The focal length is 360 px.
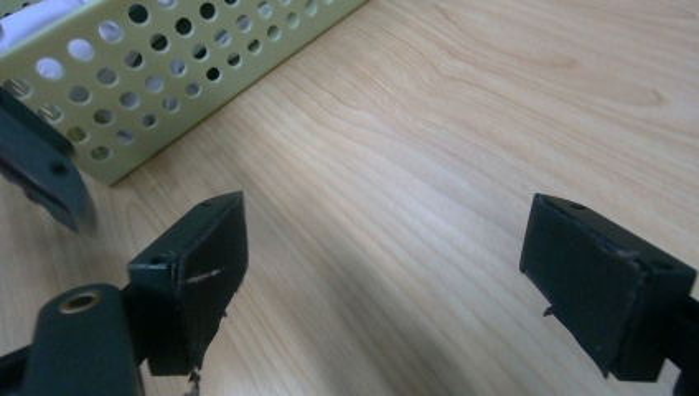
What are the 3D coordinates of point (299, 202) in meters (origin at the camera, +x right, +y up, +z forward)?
(-0.024, -0.002, 0.176)

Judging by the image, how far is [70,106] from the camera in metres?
0.17

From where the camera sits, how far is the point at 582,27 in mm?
199

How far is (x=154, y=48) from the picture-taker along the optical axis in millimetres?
179

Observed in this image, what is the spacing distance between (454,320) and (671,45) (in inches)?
7.09

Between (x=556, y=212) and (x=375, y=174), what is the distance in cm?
10.2

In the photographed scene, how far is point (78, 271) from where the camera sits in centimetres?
17.9

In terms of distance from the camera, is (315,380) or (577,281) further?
(315,380)

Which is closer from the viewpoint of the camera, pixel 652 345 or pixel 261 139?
pixel 652 345

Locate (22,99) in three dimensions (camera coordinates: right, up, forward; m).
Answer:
(-0.141, 0.042, 0.154)

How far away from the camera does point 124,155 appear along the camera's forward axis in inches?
7.83

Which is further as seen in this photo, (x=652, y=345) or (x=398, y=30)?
(x=398, y=30)

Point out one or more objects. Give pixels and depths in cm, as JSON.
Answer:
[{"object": "pale green basket", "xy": [165, 91], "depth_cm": 19.3}]

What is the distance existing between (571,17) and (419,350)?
20.4 cm

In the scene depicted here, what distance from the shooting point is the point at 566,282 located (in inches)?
3.11

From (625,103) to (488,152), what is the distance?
0.07 meters

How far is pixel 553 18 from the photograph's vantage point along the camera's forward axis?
208mm

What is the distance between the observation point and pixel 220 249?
0.08 meters
